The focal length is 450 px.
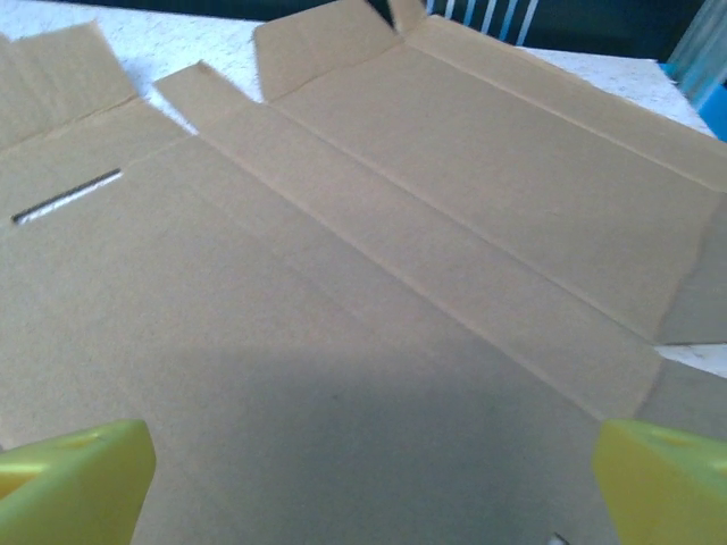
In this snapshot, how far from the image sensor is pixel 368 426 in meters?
0.175

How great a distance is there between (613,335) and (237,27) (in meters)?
0.369

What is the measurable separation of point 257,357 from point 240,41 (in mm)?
289

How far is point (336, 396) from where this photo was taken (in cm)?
18.2

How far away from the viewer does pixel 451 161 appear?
28.5 cm

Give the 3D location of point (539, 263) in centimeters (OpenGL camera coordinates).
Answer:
(9.3, 0.7, -23.7)

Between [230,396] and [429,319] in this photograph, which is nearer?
[230,396]

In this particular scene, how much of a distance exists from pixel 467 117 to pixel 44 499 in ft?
1.042

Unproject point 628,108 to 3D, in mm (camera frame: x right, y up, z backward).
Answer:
(209, 134, -349)

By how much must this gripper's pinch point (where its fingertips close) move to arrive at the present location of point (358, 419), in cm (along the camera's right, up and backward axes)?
(-0.4, -2.2, -8.3)

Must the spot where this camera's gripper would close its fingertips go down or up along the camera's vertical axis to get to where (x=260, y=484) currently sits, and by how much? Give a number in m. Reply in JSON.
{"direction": "down", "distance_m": 0.040}

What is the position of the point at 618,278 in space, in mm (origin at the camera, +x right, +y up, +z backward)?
(135, -1, -235)

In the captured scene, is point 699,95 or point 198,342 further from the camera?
point 699,95

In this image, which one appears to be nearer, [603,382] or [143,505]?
[143,505]

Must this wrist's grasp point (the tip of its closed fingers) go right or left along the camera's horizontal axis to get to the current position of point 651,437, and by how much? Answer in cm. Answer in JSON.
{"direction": "right", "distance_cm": 5.0}

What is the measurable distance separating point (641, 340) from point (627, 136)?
7.22 inches

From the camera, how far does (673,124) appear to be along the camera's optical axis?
34.0cm

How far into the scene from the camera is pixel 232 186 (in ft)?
0.829

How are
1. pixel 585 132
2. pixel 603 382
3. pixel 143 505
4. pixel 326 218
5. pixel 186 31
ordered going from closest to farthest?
1. pixel 143 505
2. pixel 603 382
3. pixel 326 218
4. pixel 585 132
5. pixel 186 31

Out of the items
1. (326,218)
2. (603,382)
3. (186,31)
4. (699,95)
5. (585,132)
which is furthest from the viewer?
(699,95)

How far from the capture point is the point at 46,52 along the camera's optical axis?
0.262m

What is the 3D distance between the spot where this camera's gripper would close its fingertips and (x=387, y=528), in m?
0.081

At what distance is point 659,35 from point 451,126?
268mm

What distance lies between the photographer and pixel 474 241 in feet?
0.798

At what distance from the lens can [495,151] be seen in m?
0.296

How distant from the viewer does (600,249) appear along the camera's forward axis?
248mm

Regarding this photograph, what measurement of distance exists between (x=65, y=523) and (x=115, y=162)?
0.237 metres
